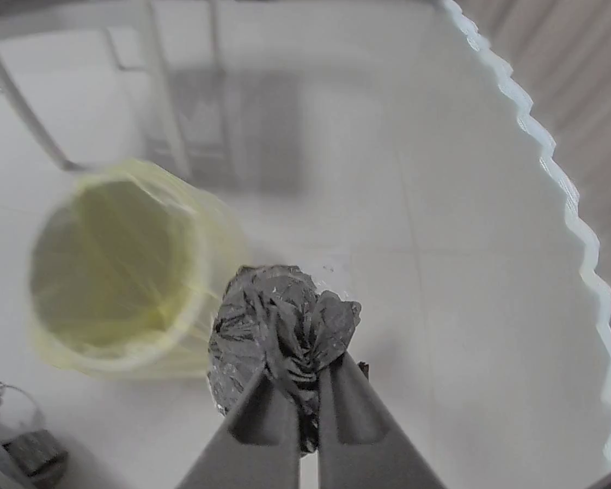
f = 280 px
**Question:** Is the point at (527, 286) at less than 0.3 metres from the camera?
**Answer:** no

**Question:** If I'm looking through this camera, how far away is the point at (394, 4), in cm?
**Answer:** 108.2 centimetres or so.

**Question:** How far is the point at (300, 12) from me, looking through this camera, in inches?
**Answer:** It's about 35.4 inches away.

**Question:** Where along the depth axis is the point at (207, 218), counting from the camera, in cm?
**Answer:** 31.1 centimetres from the camera.

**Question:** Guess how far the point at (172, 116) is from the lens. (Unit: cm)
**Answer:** About 41.2 centimetres.

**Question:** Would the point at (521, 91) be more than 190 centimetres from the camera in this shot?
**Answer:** no

